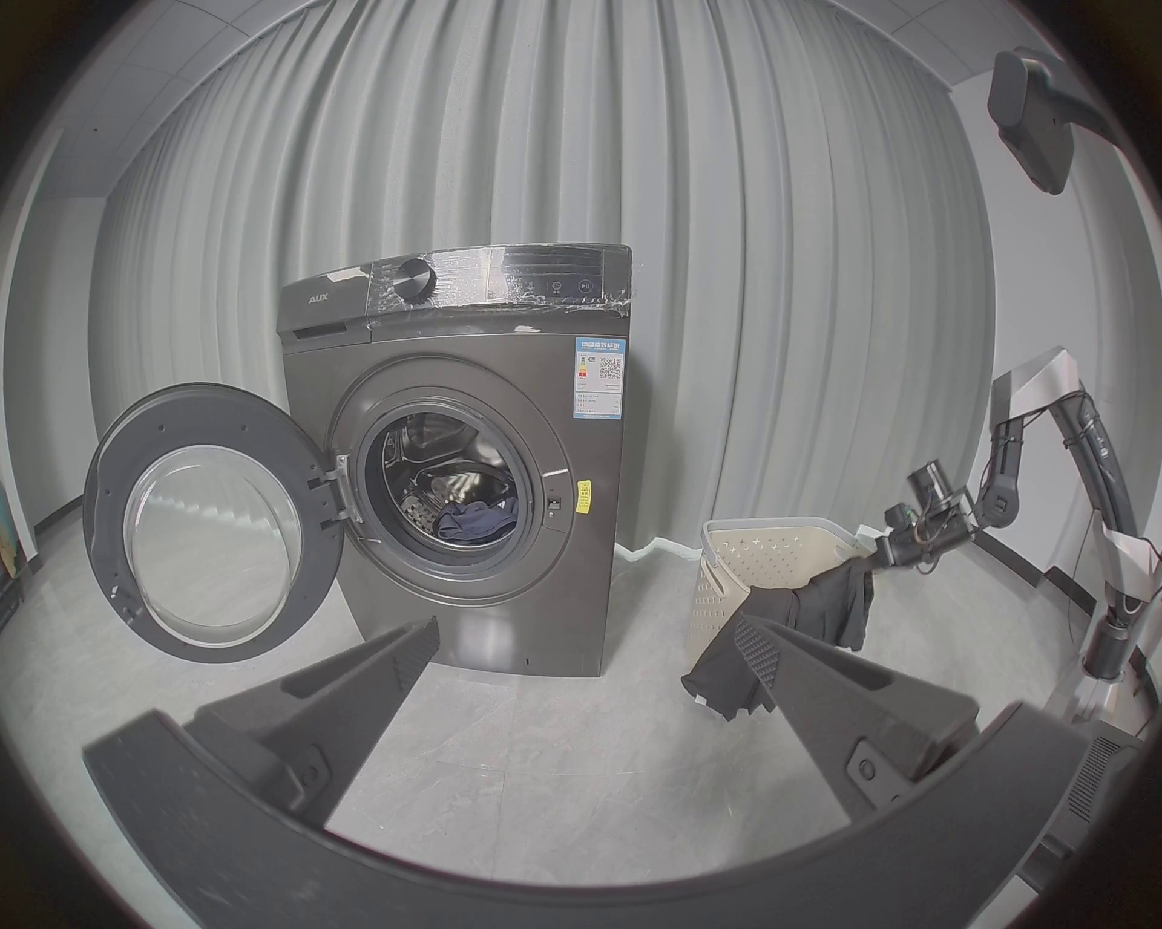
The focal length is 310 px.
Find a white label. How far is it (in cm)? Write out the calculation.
Pixel: (599, 359)
Edges: (598, 418), (600, 338)
Size in the image = √((600 - 598)² + (418 - 338)²) = 80 px
True size ≈ 10.8 cm
Depth = focal length · true size / size in the image = 310 · 10.8 / 80 = 41.9 cm
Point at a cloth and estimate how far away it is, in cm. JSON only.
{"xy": [829, 611], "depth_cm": 42.9}
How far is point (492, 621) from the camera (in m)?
0.574
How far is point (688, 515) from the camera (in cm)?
112.4
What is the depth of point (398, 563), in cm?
54.4
